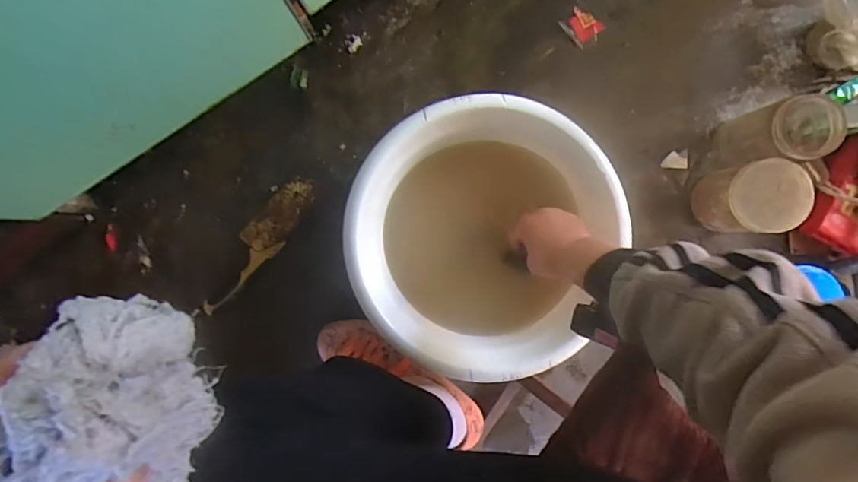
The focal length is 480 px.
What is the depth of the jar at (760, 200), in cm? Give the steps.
Edges: (690, 195), (815, 195)
True size ≈ 15.8 cm
Apparent size = 815 - 690 = 125 px
Distance from the camera = focal length * true size / apparent size = 480 * 15.8 / 125 = 60.7 cm
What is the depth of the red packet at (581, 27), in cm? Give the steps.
Edges: (572, 10), (597, 37)
True size ≈ 5.1 cm
Apparent size = sqrt((597 - 572)^2 + (37 - 10)^2) = 37 px
Distance from the camera = focal length * true size / apparent size = 480 * 5.1 / 37 = 66.2 cm
